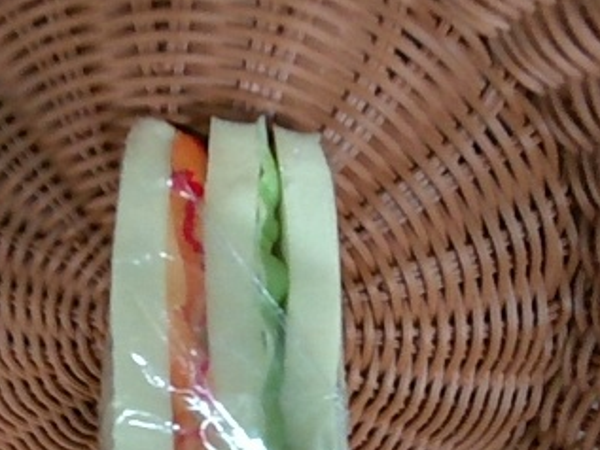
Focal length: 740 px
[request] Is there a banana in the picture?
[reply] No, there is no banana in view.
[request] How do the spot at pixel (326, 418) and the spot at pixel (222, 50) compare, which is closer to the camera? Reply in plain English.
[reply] Should be the spot at pixel (326, 418).
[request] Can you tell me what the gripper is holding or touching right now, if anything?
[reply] Nothing that can be seen
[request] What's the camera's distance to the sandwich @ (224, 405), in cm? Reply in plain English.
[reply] About 14.9 cm.
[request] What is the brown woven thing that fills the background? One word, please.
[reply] Basket
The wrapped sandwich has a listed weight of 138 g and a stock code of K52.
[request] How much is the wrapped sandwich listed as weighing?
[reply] 138 g
